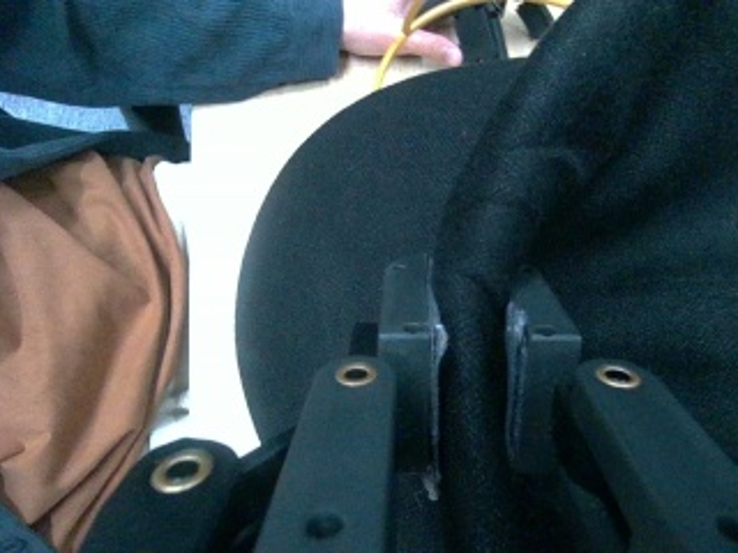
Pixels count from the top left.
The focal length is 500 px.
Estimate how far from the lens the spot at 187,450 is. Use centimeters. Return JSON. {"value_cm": 6.4}
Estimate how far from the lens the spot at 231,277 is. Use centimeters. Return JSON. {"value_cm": 40.3}
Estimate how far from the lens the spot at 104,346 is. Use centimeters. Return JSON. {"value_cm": 37.9}
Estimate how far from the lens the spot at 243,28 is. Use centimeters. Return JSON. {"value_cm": 39.9}
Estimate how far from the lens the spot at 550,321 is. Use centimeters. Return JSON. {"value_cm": 8.0}
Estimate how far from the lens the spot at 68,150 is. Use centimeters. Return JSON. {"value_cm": 41.4}
